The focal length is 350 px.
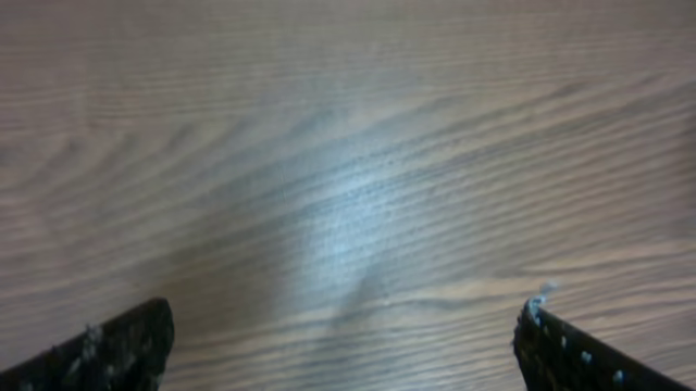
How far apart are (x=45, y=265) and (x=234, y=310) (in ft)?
0.331

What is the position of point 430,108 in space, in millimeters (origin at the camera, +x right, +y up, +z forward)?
(53, 58, 232)

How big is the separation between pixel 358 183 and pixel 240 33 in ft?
0.392

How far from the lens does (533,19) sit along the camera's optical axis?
0.256 meters

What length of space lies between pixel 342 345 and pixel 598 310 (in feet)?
0.561

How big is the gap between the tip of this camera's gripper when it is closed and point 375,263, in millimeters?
118

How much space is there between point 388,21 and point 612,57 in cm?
17.3

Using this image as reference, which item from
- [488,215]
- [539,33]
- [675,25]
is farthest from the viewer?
[675,25]

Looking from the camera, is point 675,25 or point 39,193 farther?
point 675,25

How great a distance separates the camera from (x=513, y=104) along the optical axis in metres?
0.242

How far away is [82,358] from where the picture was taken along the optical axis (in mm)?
64

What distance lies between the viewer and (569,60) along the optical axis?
0.255 meters

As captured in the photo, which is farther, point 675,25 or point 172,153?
point 675,25

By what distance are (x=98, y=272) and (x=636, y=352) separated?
0.332 metres

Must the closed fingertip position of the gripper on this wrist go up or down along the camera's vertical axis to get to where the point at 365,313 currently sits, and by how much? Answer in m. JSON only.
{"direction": "down", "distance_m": 0.034}

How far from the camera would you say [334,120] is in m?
0.221

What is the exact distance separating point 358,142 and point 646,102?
223 millimetres

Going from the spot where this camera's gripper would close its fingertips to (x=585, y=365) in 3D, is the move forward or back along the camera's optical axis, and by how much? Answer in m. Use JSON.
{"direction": "back", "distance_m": 0.026}

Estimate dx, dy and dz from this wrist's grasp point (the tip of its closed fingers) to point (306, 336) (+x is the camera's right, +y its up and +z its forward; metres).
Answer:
(-0.023, -0.045, 0.104)

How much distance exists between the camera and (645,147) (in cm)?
25.5

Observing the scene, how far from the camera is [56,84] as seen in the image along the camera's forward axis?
199 millimetres

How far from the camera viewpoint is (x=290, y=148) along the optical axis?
0.214 metres

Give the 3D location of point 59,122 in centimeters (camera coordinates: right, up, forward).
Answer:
(-16.2, 4.2, 19.6)

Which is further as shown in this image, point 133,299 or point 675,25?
point 675,25

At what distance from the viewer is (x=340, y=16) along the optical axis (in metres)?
0.232

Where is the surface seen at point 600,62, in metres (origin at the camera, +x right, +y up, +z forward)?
(0.187, 0.100, 0.260)

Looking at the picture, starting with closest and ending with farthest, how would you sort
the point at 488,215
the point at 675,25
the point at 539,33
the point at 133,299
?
the point at 133,299
the point at 488,215
the point at 539,33
the point at 675,25
